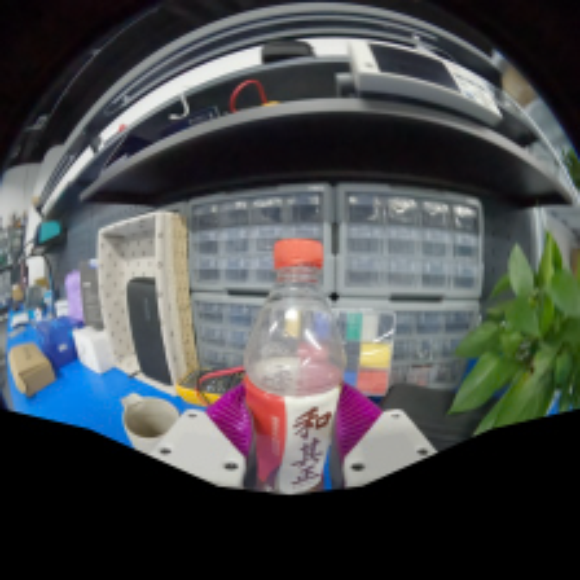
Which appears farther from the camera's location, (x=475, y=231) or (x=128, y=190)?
(x=128, y=190)

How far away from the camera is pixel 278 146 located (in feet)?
1.003

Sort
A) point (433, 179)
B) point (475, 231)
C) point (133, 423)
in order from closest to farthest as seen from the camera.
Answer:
1. point (133, 423)
2. point (475, 231)
3. point (433, 179)

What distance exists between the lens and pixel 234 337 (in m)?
0.429

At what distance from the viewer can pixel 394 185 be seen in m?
0.437

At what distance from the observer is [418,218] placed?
31.3cm

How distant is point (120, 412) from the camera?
27.7 cm

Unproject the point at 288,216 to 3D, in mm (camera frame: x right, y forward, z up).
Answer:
(-5, 365, 121)

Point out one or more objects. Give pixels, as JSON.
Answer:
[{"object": "green plant", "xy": [526, 337]}, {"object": "blue desk", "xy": [78, 402]}, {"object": "clear plastic bottle", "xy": [299, 363]}, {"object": "small clear cup", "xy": [368, 343]}]

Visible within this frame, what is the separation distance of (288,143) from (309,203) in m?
0.105

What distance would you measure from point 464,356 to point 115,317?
28.70 inches

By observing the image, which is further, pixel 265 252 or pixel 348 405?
pixel 265 252

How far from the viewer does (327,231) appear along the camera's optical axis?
1.150 feet

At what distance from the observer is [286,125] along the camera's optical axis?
9.22 inches

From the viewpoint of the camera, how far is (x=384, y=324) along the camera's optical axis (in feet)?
1.021

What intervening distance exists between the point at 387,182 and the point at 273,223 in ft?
0.958

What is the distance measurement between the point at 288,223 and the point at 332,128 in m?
0.176

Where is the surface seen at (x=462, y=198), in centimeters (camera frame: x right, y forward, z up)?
(29.7, 28.2, 15.8)
